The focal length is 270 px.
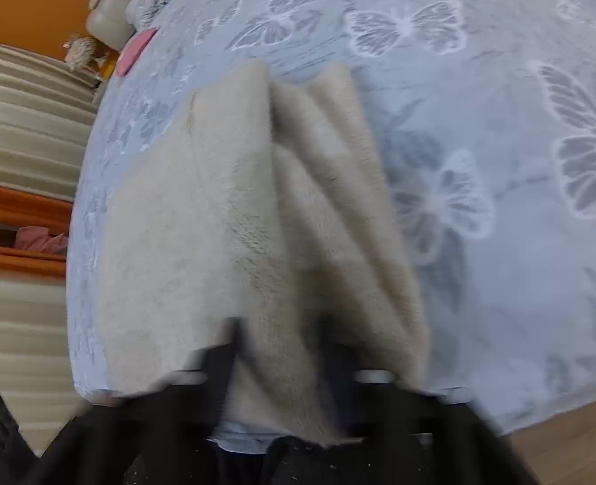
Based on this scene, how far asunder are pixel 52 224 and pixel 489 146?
180.3 cm

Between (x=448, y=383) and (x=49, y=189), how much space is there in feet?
6.216

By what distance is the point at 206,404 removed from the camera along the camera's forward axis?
0.062m

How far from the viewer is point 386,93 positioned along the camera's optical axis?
0.163 metres

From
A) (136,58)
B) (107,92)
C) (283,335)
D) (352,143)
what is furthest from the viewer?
(107,92)

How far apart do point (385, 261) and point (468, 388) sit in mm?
85

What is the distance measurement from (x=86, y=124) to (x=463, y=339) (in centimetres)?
223.9

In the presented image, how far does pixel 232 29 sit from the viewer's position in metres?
0.295

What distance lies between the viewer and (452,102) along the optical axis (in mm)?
139

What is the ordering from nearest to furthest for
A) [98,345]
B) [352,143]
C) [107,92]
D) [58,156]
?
1. [352,143]
2. [98,345]
3. [107,92]
4. [58,156]

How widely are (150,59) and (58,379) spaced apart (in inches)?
62.34

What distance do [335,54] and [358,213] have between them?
0.161m

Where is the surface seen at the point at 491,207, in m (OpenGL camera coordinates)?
(0.105, 0.020, -0.122)

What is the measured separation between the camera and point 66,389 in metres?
0.937

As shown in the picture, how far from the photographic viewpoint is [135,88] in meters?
0.545

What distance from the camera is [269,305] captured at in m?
0.104

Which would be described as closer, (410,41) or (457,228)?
(457,228)

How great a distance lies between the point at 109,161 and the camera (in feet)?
1.581

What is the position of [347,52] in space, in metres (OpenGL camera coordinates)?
(0.045, 0.161, -0.189)

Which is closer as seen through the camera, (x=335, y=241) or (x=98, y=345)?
(x=335, y=241)

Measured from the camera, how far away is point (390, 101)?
160mm

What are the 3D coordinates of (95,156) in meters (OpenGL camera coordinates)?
(-0.599, 0.270, -0.632)

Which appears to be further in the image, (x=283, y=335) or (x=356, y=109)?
(x=356, y=109)
